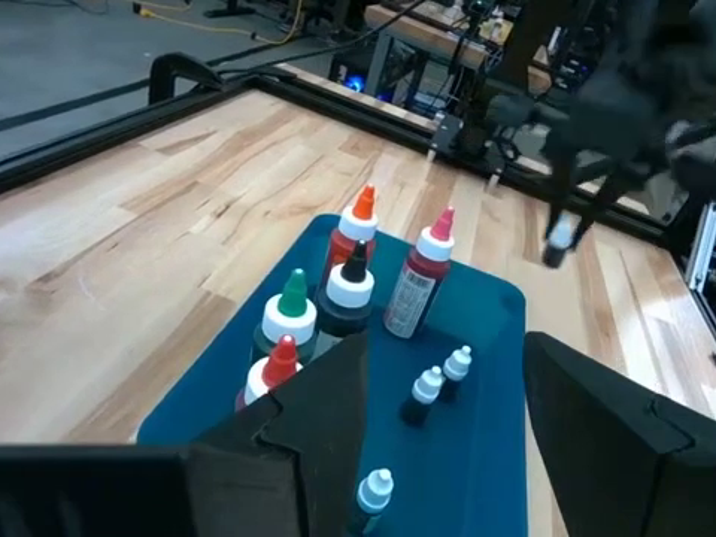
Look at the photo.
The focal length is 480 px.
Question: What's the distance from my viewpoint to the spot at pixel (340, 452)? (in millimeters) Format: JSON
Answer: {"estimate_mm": 79}

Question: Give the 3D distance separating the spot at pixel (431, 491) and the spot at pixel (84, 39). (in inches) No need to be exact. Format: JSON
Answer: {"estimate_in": 146}

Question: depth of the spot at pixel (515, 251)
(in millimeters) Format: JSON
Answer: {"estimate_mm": 592}

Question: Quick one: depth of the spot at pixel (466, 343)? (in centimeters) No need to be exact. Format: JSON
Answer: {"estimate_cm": 43}

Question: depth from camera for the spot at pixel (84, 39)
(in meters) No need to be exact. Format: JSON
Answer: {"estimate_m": 3.18}

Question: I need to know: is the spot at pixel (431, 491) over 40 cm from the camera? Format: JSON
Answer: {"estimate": false}

